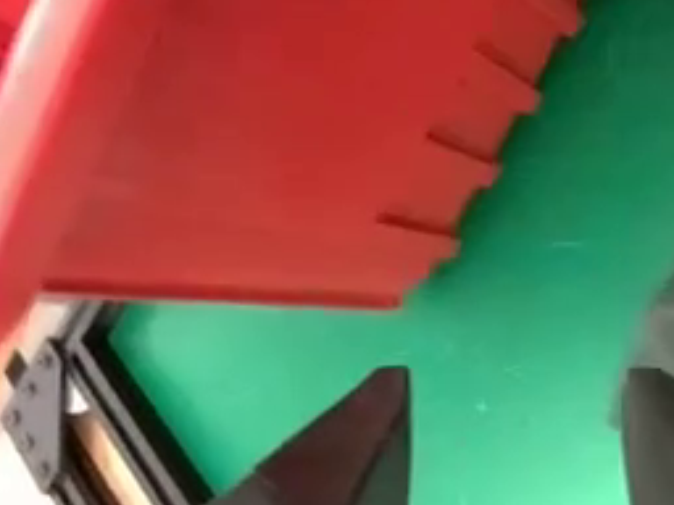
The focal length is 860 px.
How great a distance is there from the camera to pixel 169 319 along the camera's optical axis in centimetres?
45.3

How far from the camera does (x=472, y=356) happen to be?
34.0cm

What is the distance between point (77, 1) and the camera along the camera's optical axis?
0.509 ft

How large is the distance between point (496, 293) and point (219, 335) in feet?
0.504

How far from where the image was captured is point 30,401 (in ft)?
1.601

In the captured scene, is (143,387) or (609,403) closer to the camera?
(609,403)

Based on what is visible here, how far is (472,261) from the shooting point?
0.345m

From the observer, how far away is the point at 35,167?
162mm

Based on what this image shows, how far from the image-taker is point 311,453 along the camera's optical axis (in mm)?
79

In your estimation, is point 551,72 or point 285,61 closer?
point 285,61

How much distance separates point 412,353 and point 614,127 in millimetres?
124

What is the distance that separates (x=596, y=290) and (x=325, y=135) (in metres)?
0.130

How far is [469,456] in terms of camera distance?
0.335 metres

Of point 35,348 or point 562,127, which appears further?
point 35,348

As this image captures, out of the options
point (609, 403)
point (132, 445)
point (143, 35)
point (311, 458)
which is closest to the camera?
point (311, 458)

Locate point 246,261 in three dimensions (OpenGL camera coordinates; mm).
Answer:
(-26, -3, -253)

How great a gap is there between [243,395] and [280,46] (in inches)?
9.40

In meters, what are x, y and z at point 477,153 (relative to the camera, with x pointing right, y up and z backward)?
(0.053, 0.037, -0.317)

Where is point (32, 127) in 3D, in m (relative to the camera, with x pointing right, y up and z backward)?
(-0.055, 0.023, -0.160)

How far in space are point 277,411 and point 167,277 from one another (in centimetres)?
18.0

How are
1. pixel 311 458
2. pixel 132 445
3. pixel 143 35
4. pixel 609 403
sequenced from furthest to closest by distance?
pixel 132 445 > pixel 609 403 > pixel 143 35 > pixel 311 458

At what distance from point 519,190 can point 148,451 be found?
0.745 feet

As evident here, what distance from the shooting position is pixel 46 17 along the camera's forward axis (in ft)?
0.520
